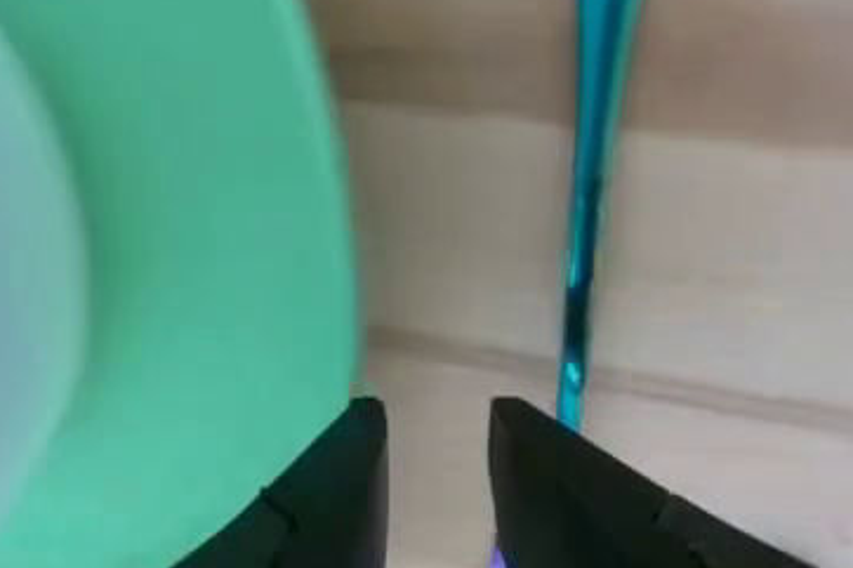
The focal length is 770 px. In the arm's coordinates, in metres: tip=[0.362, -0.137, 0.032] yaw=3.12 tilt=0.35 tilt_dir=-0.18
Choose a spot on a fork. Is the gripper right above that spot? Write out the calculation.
Fork: pixel (580, 203)
Where the gripper would land: (500, 343)
Gap right in the image ≈ 0.013 m
Gap up in the image ≈ 0.028 m
Image right, in the arm's axes = (cos(yaw), sin(yaw)) = (cos(3.12), sin(3.12)) = (-1.000, 0.022)
Image up, in the arm's axes = (-sin(yaw), cos(yaw)) = (-0.022, -1.000)
Move = gap right · image right + gap up · image up = 0.013 · (-1.000, 0.022) + 0.028 · (-0.022, -1.000) = (-0.014, -0.028) m
Target = tip + move = (0.362, -0.137) + (-0.014, -0.028) = (0.348, -0.165) m
Distance to move = √((-0.014)² + (-0.028)²) = 0.031 m
Lined up (within 0.02 m)? 0.031 ≥ 0.02, so no
